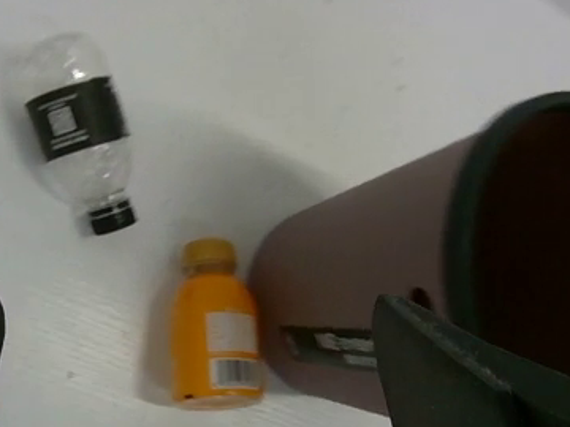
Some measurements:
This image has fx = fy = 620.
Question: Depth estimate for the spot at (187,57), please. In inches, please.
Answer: 19.7 inches

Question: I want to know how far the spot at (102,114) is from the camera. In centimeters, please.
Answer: 39.2 centimeters

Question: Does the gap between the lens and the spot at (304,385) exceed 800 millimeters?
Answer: No

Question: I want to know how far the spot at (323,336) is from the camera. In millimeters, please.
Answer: 382 millimeters

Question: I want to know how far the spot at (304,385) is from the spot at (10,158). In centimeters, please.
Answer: 26.5 centimeters

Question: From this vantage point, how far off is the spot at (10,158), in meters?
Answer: 0.416 meters

